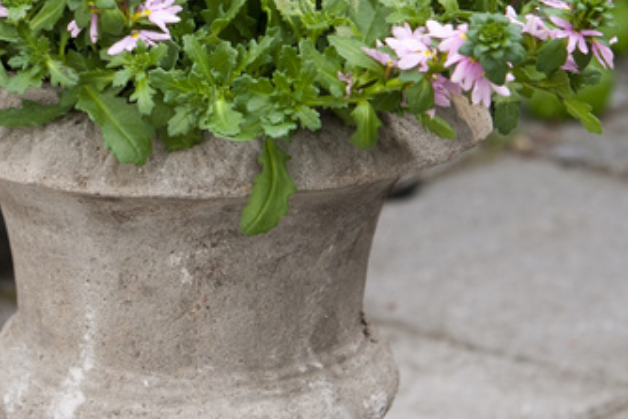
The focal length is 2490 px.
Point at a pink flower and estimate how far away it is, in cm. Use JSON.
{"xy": [138, 40], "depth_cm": 134.6}
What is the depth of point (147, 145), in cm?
133.9
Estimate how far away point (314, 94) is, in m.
1.340
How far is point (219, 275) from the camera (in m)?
1.420
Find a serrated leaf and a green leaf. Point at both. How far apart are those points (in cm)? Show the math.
Serrated leaf: pixel (267, 192), depth ≈ 133.8 cm
Green leaf: pixel (25, 113), depth ≈ 137.8 cm
Gap in the image plane ≈ 13.8 cm
Depth gap = 137.8 - 133.8 = 4.0 cm
Distance = sqrt(gap in the image plane^2 + depth gap^2) = sqrt(13.8^2 + 4.0^2) = 14.4 cm
